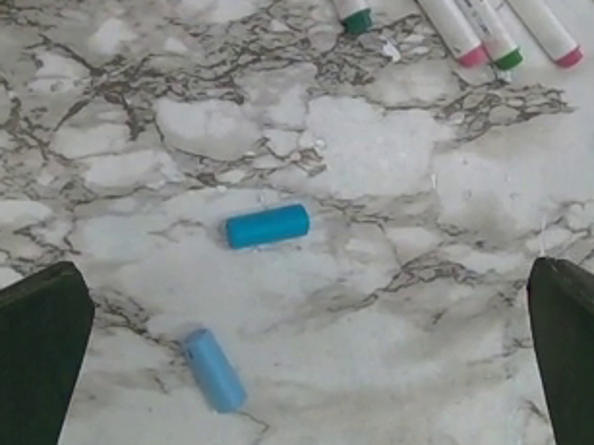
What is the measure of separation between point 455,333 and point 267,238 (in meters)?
0.094

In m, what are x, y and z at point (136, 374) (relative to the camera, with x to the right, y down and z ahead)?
(-0.059, 0.055, 0.285)

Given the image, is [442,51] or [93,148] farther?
[442,51]

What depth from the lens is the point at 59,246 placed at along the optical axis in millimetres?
277

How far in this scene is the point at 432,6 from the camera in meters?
0.308

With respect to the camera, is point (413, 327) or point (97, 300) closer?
point (97, 300)

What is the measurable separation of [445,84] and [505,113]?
0.031 metres

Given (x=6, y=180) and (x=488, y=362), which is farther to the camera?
(x=488, y=362)

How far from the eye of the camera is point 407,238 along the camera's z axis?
0.315 meters

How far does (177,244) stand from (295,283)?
0.049m

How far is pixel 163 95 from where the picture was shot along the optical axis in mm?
286

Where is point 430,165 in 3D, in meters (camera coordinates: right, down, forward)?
(0.057, -0.024, 0.318)

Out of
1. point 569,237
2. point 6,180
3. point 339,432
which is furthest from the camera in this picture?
point 569,237

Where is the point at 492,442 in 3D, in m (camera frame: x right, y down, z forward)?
(0.084, 0.095, 0.327)

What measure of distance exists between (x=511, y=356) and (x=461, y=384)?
0.027 metres

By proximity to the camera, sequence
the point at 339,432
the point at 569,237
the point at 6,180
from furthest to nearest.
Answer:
1. the point at 569,237
2. the point at 339,432
3. the point at 6,180

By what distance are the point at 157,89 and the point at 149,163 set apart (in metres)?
0.028

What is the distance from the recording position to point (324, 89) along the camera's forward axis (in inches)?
11.96

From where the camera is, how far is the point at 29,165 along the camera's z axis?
0.274 m

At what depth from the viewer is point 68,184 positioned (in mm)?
278

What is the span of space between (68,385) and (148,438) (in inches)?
6.01

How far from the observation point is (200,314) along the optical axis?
29.1cm

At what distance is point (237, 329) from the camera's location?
0.969ft
